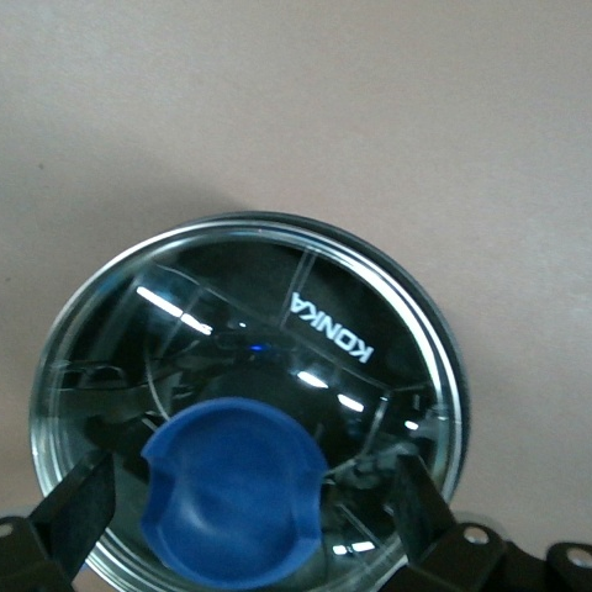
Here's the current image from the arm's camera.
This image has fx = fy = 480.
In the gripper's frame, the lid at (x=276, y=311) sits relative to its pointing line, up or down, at 5.4 centimeters up.
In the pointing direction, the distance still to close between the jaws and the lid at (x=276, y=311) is 4.6 centimeters.
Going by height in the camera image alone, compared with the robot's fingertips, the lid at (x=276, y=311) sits higher.
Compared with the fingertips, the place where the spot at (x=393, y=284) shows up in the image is higher.
